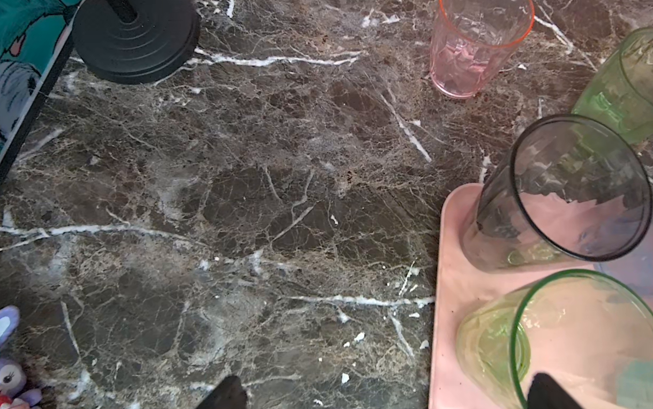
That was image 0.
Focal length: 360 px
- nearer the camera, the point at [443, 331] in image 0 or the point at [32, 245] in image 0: the point at [443, 331] in image 0
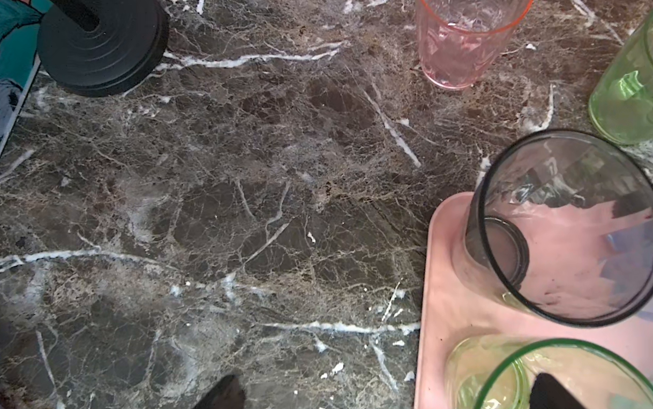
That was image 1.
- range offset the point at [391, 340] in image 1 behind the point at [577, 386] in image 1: 4.7 inches
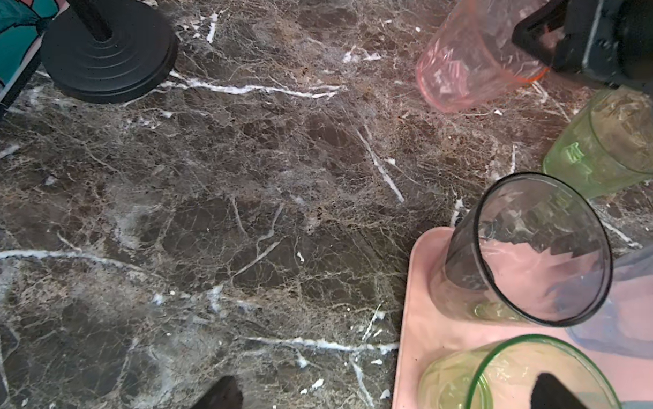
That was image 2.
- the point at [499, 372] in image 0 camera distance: 7.1 inches
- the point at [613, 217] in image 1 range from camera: 6.3 inches
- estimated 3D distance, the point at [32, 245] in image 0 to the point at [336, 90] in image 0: 11.4 inches
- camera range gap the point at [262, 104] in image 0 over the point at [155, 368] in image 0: 2.4 inches
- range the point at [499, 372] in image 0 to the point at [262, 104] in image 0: 11.8 inches
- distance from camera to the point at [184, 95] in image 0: 14.9 inches
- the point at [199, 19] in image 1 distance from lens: 14.7 inches
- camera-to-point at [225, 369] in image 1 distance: 11.7 inches
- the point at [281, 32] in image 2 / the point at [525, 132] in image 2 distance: 11.6 inches
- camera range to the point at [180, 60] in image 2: 15.6 inches
